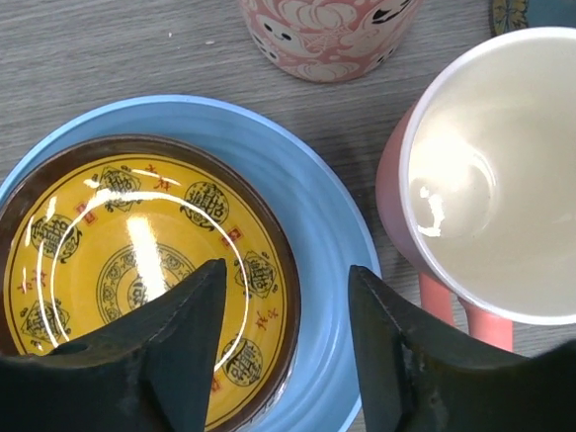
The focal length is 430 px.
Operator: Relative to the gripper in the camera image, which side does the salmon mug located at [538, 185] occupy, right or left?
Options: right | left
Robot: right
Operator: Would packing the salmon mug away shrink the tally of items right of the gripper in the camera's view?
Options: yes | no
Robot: yes
